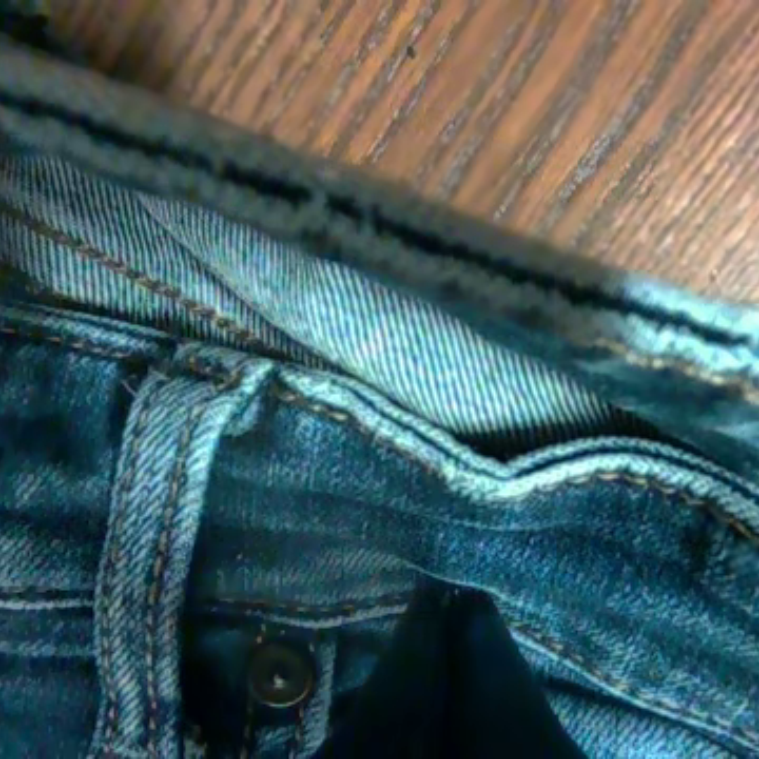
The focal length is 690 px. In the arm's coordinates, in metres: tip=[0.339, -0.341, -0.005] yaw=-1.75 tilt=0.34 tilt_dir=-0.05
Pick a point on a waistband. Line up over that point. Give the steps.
Waistband: at (477, 475)
Where the gripper would land: (449, 614)
Offset right in the image ≈ 0.003 m
Offset up in the image ≈ 0.021 m
Image right, in the arm's axes = (cos(yaw), sin(yaw)) = (cos(-1.75), sin(-1.75)) = (-0.178, -0.984)
Image up, in the arm's axes = (-sin(yaw), cos(yaw)) = (0.984, -0.178)
Move = offset right · image right + offset up · image up = 0.003 · (-0.178, -0.984) + 0.021 · (0.984, -0.178) = (0.020, -0.007) m
New position = tip + move = (0.339, -0.341) + (0.020, -0.007) = (0.359, -0.348) m
Distance to move = √(0.020² + (-0.007)²) = 0.021 m
Lined up to begin with (within 0.02 m)? 0.021 ≥ 0.02, so no
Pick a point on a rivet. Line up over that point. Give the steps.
Rivet: at (281, 675)
Where the gripper would land: (449, 614)
Offset right in the image ≈ -0.025 m
Offset up in the image ≈ -0.011 m
Image right, in the arm's axes = (cos(yaw), sin(yaw)) = (cos(-1.75), sin(-1.75)) = (-0.178, -0.984)
Image up, in the arm's axes = (-sin(yaw), cos(yaw)) = (0.984, -0.178)
Move = offset right · image right + offset up · image up = -0.025 · (-0.178, -0.984) + (-0.011) · (0.984, -0.178) = (-0.006, 0.027) m
New position = tip + move = (0.339, -0.341) + (-0.006, 0.027) = (0.333, -0.314) m
Distance to move = √((-0.006)² + 0.027²) = 0.028 m
Lined up to begin with (within 0.02 m)? 0.028 ≥ 0.02, so no
